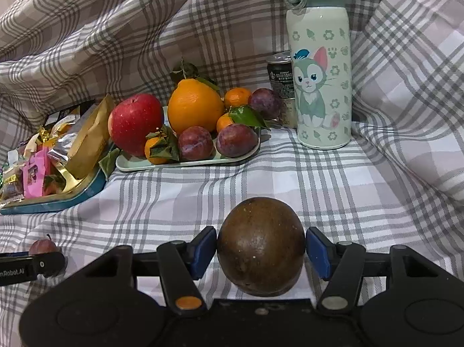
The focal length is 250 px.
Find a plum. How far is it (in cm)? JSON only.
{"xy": [235, 140], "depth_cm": 25.0}
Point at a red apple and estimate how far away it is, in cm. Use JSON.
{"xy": [139, 116], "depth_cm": 26.2}
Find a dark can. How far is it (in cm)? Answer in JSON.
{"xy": [280, 68], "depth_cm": 28.0}
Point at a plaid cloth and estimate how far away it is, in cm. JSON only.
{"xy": [428, 174], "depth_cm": 16.0}
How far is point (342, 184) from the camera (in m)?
0.234
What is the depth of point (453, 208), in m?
0.155
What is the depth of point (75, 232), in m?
0.224
